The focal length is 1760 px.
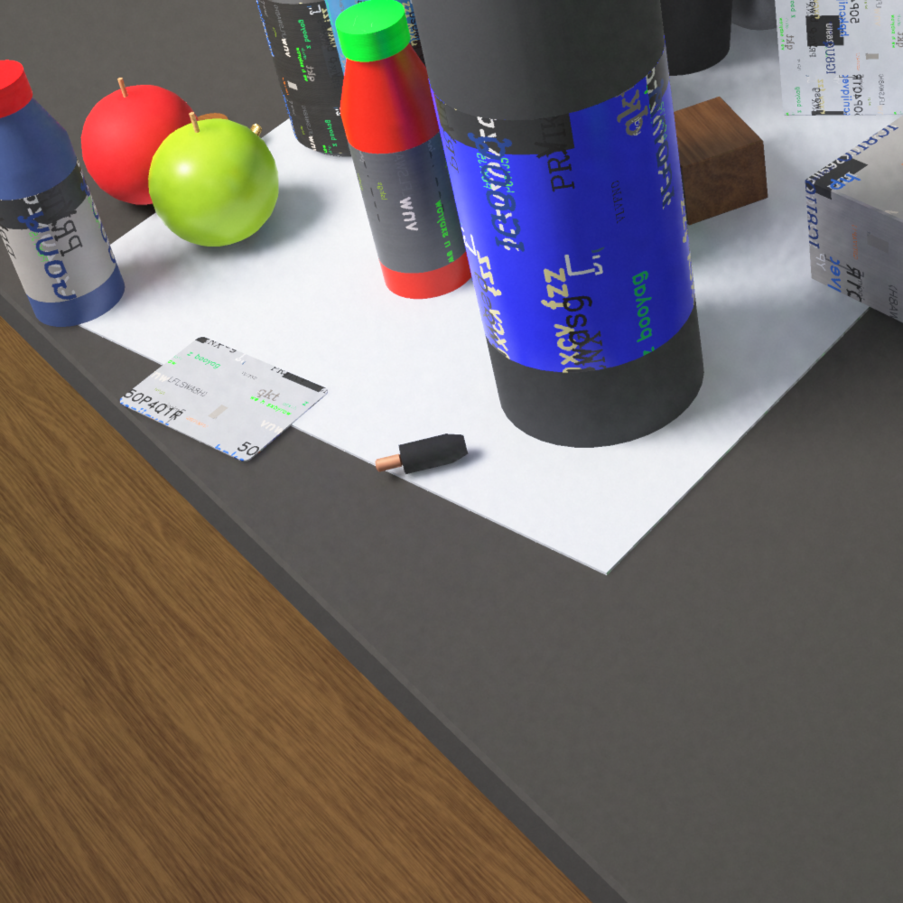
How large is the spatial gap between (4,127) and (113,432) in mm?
1093

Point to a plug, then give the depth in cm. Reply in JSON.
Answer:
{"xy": [425, 453], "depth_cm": 71.6}

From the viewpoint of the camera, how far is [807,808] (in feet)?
1.859

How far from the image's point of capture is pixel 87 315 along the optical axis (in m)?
0.851

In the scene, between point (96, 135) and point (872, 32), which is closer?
point (872, 32)

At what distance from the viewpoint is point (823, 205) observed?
73.7cm

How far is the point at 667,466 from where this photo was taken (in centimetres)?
69.9

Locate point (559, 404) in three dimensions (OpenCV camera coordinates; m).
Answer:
(0.043, -0.019, 0.704)

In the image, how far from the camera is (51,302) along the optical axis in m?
0.844

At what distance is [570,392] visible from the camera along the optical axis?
27.47 inches

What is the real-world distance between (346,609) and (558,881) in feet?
2.379

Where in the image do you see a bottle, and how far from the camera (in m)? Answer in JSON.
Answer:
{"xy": [399, 153], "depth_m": 0.764}

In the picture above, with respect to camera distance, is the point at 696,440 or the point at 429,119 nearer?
the point at 696,440

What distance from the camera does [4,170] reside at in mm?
797

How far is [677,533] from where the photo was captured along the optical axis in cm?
67.2

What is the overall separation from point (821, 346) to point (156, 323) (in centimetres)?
31.5

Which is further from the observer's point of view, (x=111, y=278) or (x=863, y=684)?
(x=111, y=278)

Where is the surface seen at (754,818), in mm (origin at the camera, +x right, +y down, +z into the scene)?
(98, 119, 568)

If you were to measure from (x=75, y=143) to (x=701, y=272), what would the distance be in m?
0.395
